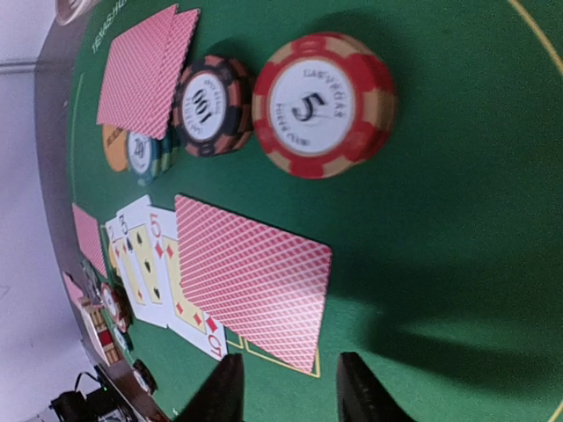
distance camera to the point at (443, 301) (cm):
8
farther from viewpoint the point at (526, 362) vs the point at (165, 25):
point at (165, 25)
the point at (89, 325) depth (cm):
34
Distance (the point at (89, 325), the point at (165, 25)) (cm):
40
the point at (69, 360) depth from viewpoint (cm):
60
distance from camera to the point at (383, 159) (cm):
8
